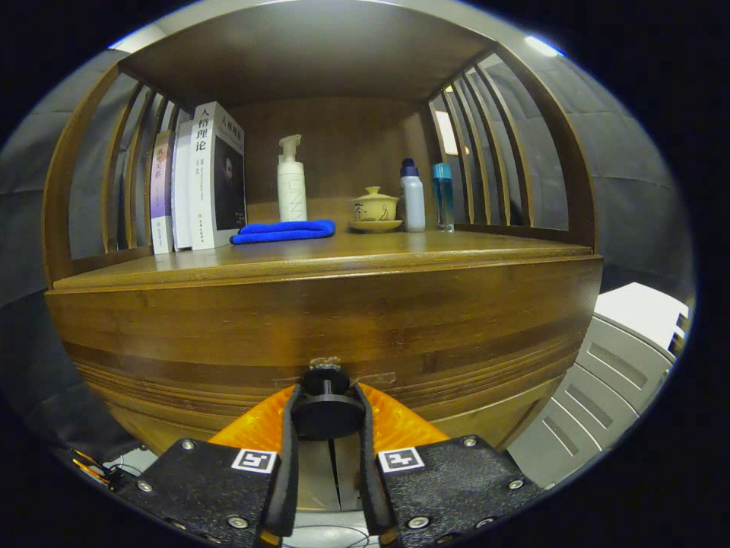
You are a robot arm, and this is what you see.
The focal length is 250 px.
What's the depth of the spot at pixel (404, 433) in this frame, in cm? Tell me briefly. 8.3 cm from the camera.
What's the depth of the drawer at (319, 335) in this frame, in cm? Tell me briefly. 13.2 cm from the camera.
What's the depth of the knob at (328, 411) in this frame, in cm? Tell me briefly. 10.3 cm from the camera.
What's the depth of the spot at pixel (359, 154) in this frame, in cm? Tell me briefly. 45.7 cm from the camera.
